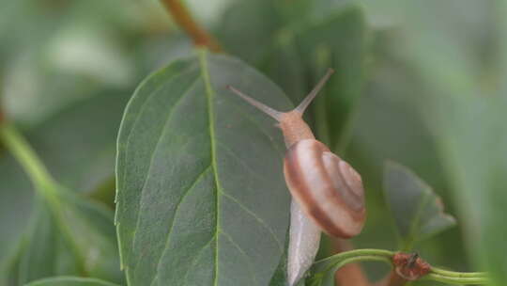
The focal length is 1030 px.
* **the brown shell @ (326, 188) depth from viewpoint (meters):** 0.15
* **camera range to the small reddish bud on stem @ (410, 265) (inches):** 5
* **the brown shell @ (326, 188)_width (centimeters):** 1
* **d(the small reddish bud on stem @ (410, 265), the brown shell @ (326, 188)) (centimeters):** 2
